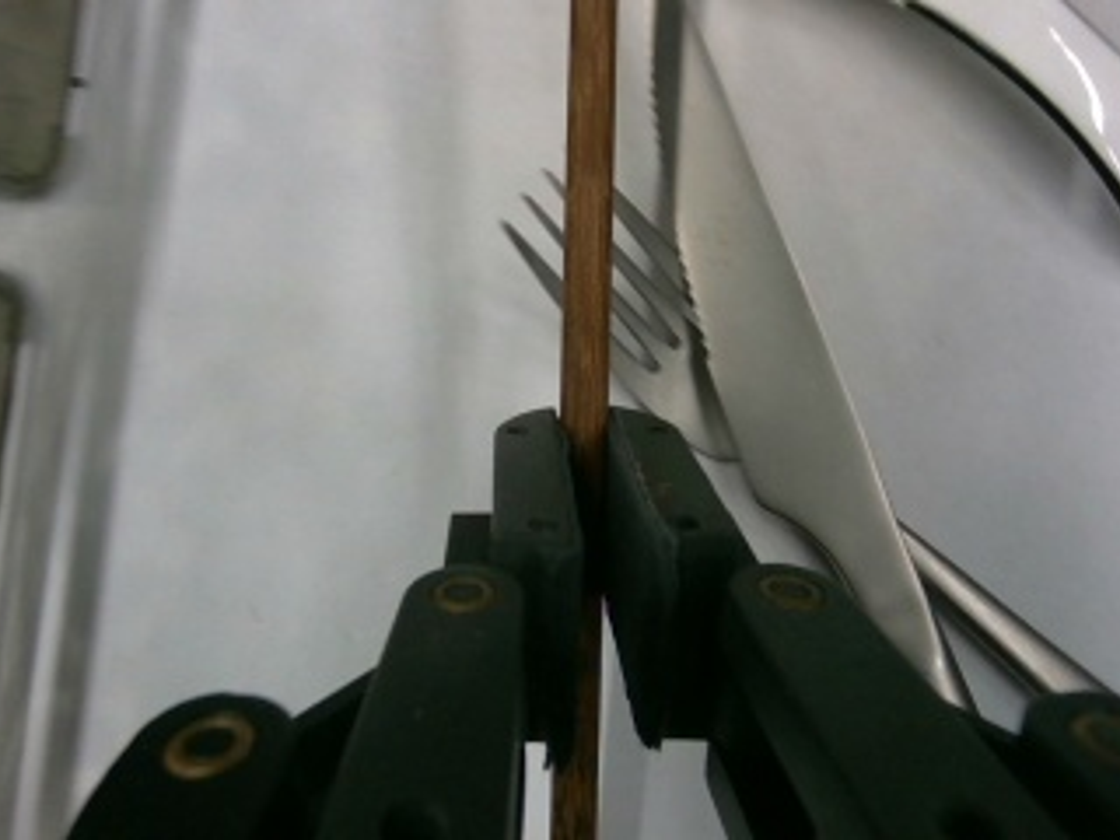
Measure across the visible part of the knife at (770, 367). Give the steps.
Actual span ~ 2.0 cm
Endpoints: (720, 388), (824, 346)
Span in pixels = sqrt((824 - 720)**2 + (388 - 346)**2) = 112 px
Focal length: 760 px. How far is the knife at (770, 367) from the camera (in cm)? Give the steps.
Distance from the camera = focal length * actual span / span in pixels = 760 * 2.0 / 112 = 13.6 cm
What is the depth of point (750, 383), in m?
0.13
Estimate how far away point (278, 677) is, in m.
0.14
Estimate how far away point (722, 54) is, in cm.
14.2
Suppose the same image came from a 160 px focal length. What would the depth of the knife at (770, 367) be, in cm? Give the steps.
Distance from the camera = focal length * actual span / span in pixels = 160 * 2.0 / 112 = 2.9 cm
